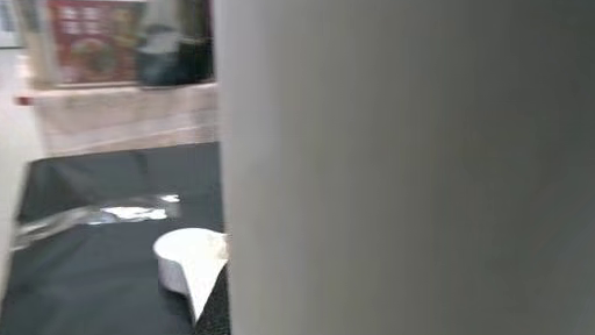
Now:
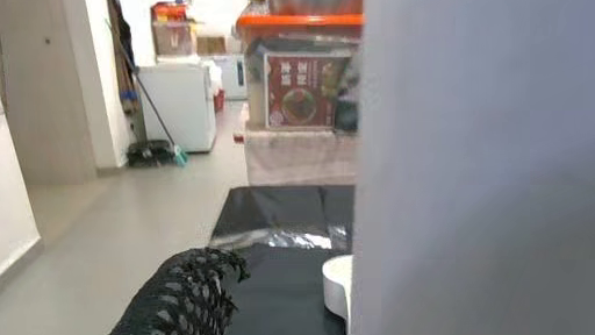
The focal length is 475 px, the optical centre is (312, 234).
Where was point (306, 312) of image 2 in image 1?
[150, 292]
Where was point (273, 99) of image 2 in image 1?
[60, 51]
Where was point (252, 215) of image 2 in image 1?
[64, 193]
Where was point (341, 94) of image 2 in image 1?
[141, 45]
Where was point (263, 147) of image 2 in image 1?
[58, 108]
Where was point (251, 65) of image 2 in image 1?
[23, 9]
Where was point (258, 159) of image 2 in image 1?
[55, 124]
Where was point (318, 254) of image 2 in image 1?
[150, 227]
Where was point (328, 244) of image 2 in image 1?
[160, 215]
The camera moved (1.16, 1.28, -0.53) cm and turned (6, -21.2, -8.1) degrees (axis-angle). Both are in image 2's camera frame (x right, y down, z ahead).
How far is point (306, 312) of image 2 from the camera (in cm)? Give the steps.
Match in image 1: (150, 292)
Lens distortion: small
With the camera's turn undone = (150, 292) rotated by (-6, 21.2, 8.1) degrees = (320, 328)
Disparity in y = 328 - 312 = 16 px
Pixels from centre = 328 - 234 = 94 px
Depth = (focal length * move down - pixels from centre * move ahead) / disparity = (475 * 1.28 - 94 * (-0.53)) / 16 = (608 - (-49.82)) / 16 = 657.82 / 16 = 41.1 cm
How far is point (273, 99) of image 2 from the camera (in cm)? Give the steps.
Match in image 1: (60, 51)
Lens distortion: small
With the camera's turn undone = (60, 51) rotated by (-6, 21.2, 8.1) degrees = (280, 104)
Disparity in x = 280 - 273 = 7 px, too small to triangulate
Depth: about 115.3 cm
